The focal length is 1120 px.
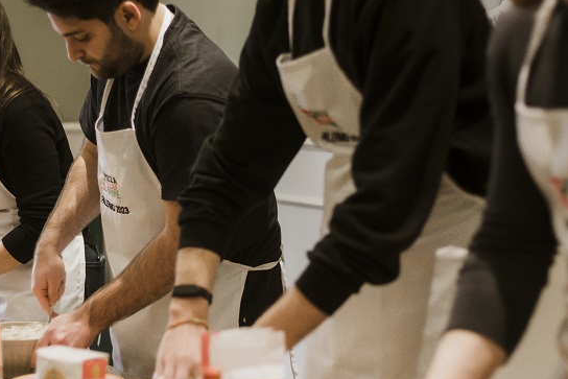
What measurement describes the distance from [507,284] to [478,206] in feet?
1.72

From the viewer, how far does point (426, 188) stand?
1684 mm

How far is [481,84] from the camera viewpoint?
1767 mm

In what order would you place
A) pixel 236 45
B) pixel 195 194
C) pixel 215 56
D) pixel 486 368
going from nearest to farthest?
pixel 486 368 < pixel 195 194 < pixel 215 56 < pixel 236 45

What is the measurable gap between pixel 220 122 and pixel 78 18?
20.3 inches

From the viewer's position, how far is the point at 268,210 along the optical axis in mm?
2715

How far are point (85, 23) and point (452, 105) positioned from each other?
1141 millimetres

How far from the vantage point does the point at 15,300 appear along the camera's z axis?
134 inches

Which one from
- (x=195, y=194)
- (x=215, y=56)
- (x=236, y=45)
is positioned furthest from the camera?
(x=236, y=45)

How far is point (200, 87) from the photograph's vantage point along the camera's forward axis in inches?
97.7

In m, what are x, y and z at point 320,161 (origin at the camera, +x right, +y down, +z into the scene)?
(0.14, -0.11, 4.46)

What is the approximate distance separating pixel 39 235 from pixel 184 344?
147cm

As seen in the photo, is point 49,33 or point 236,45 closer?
point 236,45

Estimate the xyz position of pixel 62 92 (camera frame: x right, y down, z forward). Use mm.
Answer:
(-1283, -562, 6450)

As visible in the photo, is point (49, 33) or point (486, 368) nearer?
point (486, 368)

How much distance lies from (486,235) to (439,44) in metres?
0.34

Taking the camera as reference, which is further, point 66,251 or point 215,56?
point 66,251

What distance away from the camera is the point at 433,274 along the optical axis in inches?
75.9

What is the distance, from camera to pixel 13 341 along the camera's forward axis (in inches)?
95.0

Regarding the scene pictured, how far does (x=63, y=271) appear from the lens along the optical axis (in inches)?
112

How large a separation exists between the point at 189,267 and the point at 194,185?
0.57 feet

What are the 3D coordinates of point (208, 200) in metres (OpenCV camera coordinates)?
(-0.14, 0.02, 2.08)

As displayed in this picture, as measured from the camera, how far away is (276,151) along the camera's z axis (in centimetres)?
213
